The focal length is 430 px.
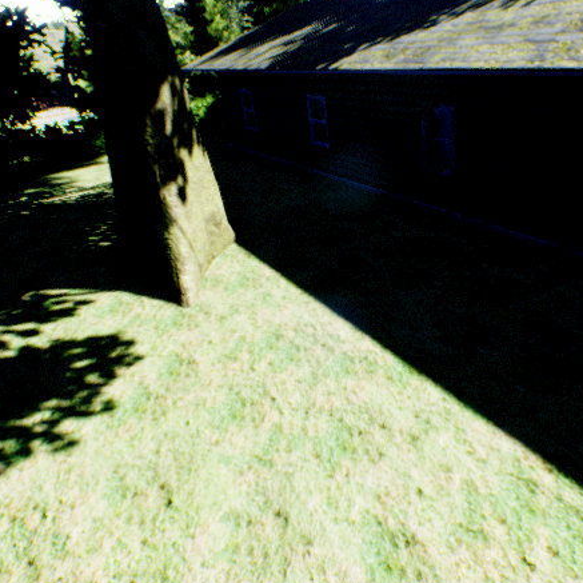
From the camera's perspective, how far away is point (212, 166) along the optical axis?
57.0ft

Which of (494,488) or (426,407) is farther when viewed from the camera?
(426,407)

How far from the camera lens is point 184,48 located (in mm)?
23556

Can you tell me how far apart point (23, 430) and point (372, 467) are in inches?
181

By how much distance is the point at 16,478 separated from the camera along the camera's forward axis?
5616 mm

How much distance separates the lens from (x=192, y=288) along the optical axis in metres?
8.42

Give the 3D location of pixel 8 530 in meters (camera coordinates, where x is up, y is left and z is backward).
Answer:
(-2.41, 2.86, -5.06)

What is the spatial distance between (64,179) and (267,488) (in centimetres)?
1742

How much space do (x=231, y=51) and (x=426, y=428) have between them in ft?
54.6

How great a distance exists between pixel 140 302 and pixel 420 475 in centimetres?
614

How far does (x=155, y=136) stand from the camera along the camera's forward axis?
318 inches

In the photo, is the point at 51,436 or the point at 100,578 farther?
the point at 51,436

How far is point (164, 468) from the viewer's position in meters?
5.35

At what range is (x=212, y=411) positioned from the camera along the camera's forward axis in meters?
5.97

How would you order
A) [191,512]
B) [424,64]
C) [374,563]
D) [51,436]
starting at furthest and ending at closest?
[424,64], [51,436], [191,512], [374,563]

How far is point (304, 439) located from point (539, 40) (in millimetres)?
7166

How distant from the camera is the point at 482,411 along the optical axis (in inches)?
205

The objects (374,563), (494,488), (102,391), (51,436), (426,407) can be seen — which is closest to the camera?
(374,563)

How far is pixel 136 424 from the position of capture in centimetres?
600

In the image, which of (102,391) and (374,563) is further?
(102,391)

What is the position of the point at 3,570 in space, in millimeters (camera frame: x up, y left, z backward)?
(-2599, 2681, -4708)

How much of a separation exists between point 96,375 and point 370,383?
4134 mm

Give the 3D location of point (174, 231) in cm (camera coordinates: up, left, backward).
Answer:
(121, 221, -848)
